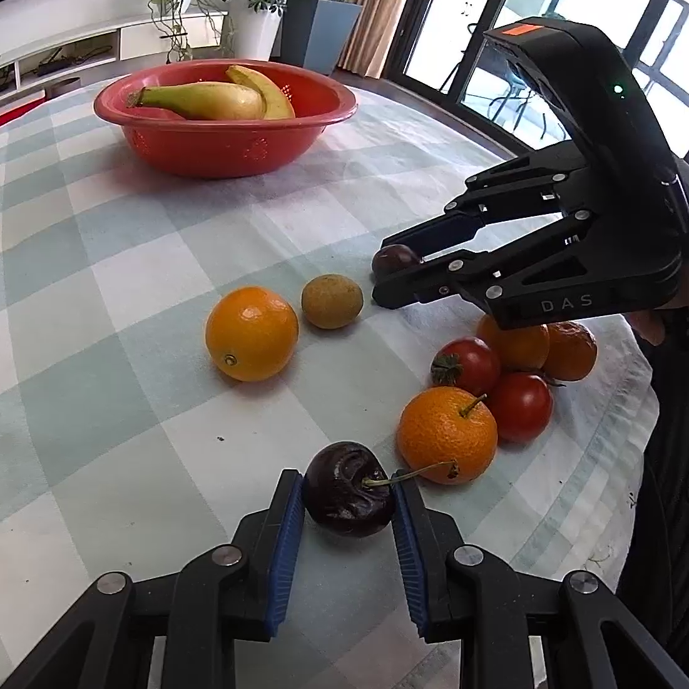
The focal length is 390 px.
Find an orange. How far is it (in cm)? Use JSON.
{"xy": [251, 328], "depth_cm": 13.6}
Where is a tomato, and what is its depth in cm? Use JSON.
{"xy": [467, 363], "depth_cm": 15.6}
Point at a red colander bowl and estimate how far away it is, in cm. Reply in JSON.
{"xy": [178, 145], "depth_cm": 18.1}
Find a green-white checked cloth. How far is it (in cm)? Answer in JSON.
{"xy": [50, 430], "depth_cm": 12.1}
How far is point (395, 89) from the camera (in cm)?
197.0
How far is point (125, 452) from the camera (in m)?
0.127
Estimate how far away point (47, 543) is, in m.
0.100
